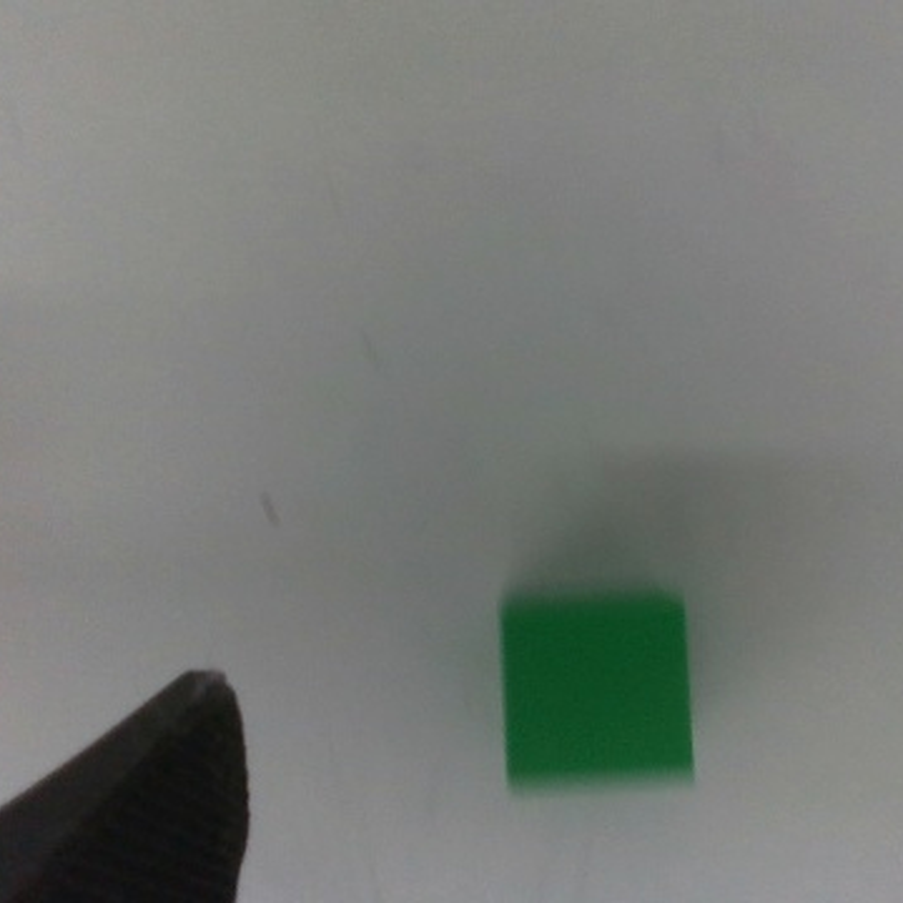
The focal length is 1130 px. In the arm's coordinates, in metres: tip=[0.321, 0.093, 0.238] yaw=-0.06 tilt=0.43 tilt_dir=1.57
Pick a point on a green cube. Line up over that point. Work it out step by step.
Green cube: pixel (595, 683)
Going straight down, the gripper lands at: (568, 621)
Offset right in the picture: about 0.007 m
Offset up in the picture: about -0.017 m
Picture right, in the arm's axes = (cos(yaw), sin(yaw)) = (cos(-0.06), sin(-0.06)) = (0.998, -0.060)
Picture up, in the arm's axes = (-sin(yaw), cos(yaw)) = (0.060, 0.998)
Move = offset right * picture right + offset up * picture up = 0.007 * (0.998, -0.060) + (-0.017) * (0.060, 0.998) = (0.006, -0.017) m
New position = tip + move = (0.321, 0.093) + (0.006, -0.017) = (0.327, 0.076) m
Distance to move = sqrt(0.006^2 + (-0.017)^2) = 0.018 m
Lined up before the move (within 0.02 m)? 0.018 < 0.02, so yes
